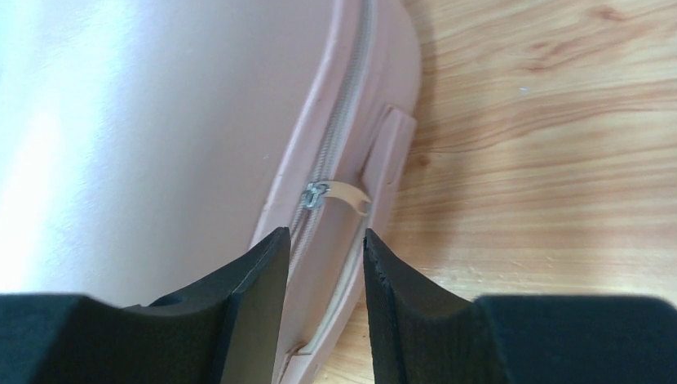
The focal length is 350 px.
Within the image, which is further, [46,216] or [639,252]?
[639,252]

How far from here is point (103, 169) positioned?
0.133m

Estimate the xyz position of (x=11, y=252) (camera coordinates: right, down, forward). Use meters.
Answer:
(-0.132, 0.024, 0.140)

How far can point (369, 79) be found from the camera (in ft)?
0.581

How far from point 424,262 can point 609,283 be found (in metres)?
0.113

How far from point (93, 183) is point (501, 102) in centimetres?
24.0

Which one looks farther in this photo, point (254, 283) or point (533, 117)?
point (533, 117)

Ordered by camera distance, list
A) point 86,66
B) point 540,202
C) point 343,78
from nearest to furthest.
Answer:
point 86,66
point 343,78
point 540,202

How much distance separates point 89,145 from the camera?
0.429ft

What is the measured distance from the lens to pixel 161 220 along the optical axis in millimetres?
143

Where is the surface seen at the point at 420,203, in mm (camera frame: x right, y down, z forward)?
(64, 9, 273)

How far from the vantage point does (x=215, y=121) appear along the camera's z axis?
0.139 m

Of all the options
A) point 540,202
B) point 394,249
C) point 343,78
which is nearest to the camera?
point 343,78

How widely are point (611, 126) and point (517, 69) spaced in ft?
0.219

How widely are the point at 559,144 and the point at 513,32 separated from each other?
0.275 ft

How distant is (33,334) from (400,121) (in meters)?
0.194

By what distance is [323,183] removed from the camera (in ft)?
0.596

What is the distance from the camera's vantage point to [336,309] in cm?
22.4

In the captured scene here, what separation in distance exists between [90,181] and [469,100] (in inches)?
9.21

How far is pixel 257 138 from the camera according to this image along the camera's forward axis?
149 millimetres

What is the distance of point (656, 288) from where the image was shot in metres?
0.190

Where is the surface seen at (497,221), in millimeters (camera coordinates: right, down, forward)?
(108, 20, 239)

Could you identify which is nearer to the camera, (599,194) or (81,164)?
(81,164)
